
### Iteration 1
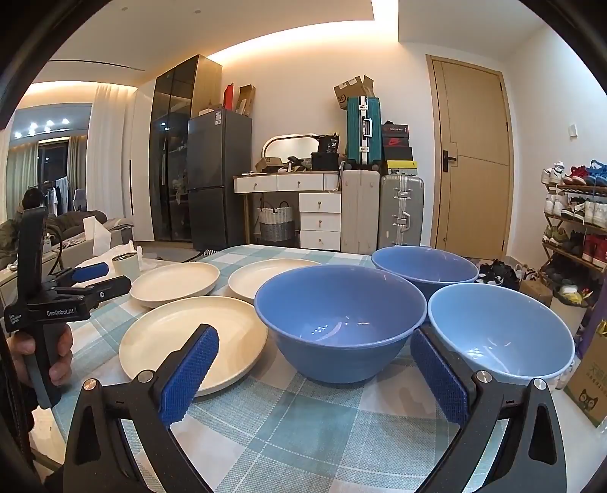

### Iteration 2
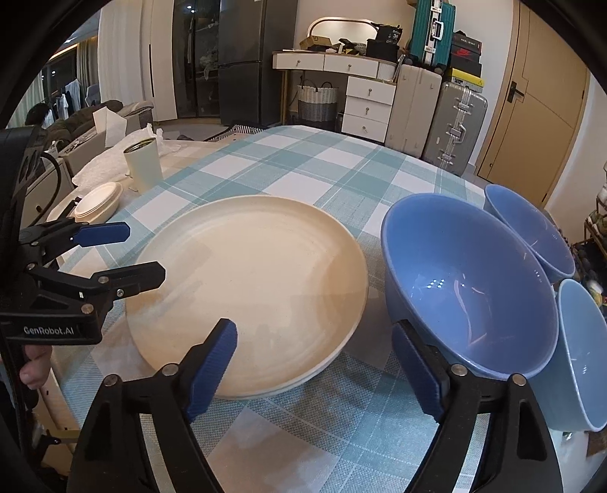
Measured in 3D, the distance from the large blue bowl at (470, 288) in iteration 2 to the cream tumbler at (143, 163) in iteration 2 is 2 feet.
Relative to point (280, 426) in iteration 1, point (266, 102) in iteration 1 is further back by 8 feet.
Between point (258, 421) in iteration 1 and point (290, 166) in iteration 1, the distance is 8 feet.
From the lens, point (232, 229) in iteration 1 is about 8 feet away.
